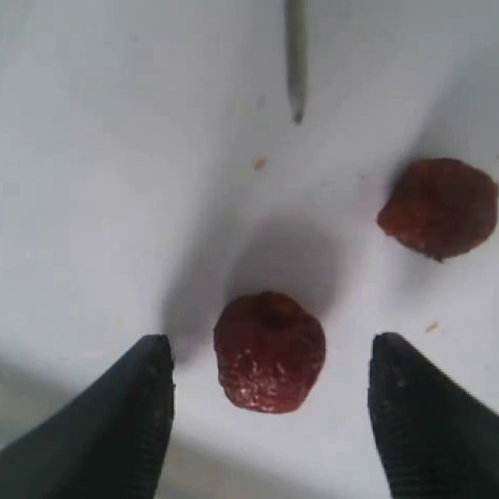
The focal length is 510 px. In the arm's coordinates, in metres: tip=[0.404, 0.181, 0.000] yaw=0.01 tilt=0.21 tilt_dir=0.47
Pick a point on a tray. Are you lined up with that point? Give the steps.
Tray: pixel (93, 156)
Spot straight below the gripper: (274, 373)
Offset right in the image ≈ -0.040 m
Offset up in the image ≈ 0.048 m
Image right, in the arm's axes = (cos(yaw), sin(yaw)) = (cos(0.01), sin(0.01)) = (1.000, 0.010)
Image up, in the arm's axes = (-sin(yaw), cos(yaw)) = (-0.010, 1.000)
Move = offset right × image right + offset up × image up = -0.040 × (1.000, 0.010) + 0.048 × (-0.010, 1.000) = (-0.040, 0.048) m
Goal = tip + move = (0.404, 0.181) + (-0.040, 0.048) = (0.364, 0.229) m
Distance to move = √((-0.040)² + 0.048²) = 0.062 m
Lined up (within 0.02 m)? 0.062 ≥ 0.02, so no
